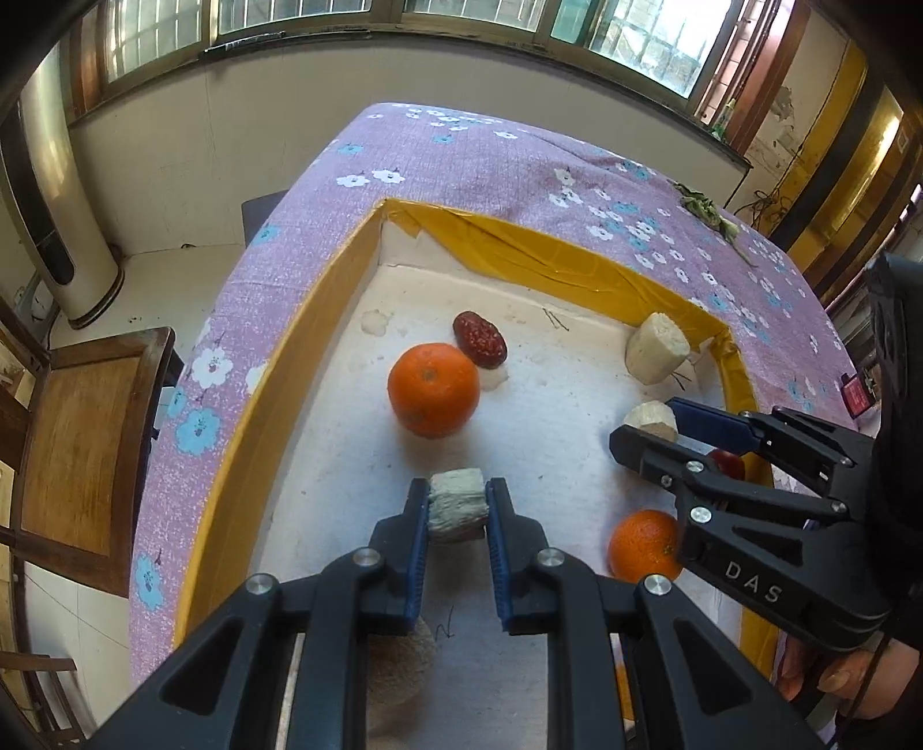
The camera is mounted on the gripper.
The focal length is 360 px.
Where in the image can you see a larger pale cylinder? 658,349
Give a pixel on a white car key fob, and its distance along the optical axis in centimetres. Not in the image
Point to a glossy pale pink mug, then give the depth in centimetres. Glossy pale pink mug not found
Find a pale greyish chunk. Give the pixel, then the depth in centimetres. 456,510, 10.5 centimeters
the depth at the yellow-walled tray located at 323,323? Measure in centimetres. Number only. 13.1
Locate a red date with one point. 479,340
